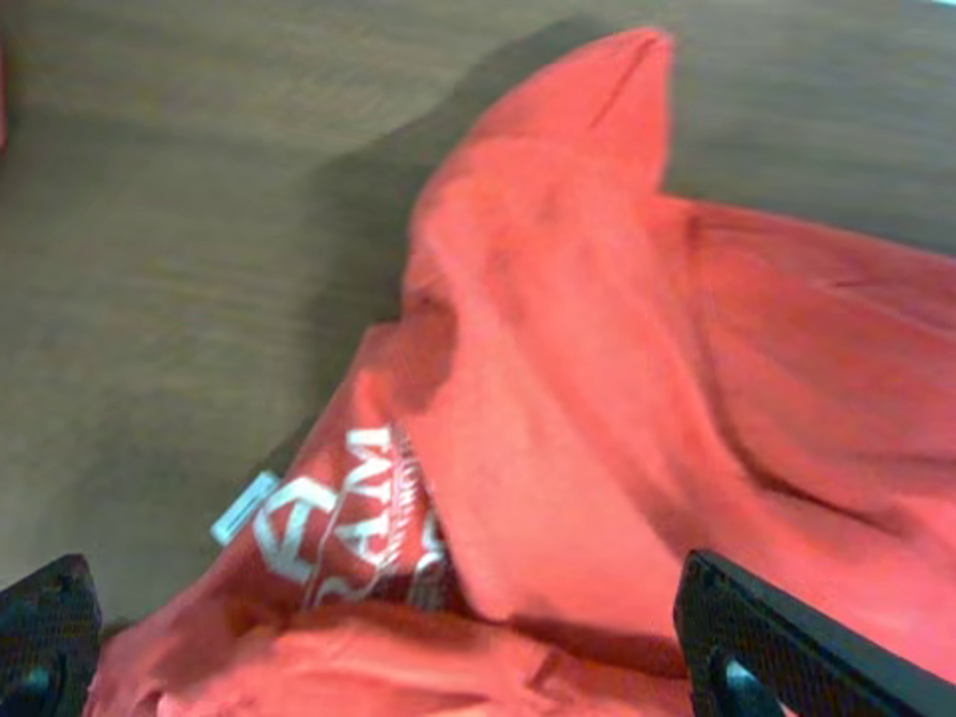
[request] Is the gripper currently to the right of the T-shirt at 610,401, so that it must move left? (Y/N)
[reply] N
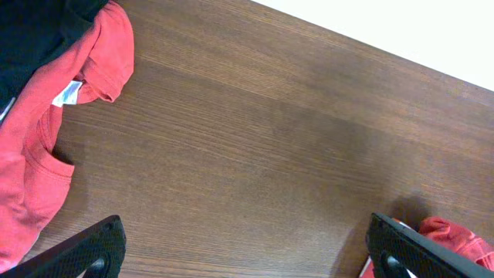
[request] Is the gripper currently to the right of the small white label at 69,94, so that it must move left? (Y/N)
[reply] Y
